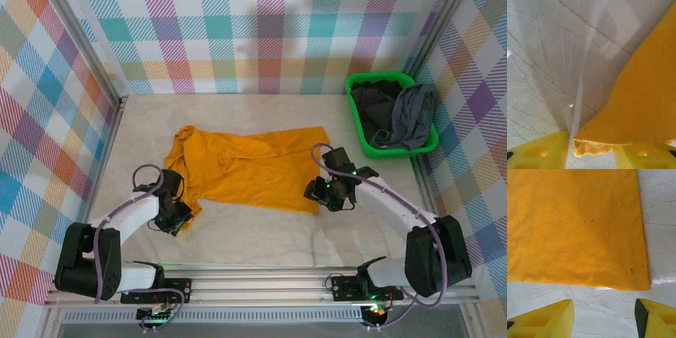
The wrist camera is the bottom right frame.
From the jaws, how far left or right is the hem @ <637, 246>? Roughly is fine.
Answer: Right by 3 cm.
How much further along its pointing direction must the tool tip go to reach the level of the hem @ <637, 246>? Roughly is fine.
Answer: 6 cm.
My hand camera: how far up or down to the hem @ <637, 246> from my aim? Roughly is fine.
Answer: Up by 2 cm.
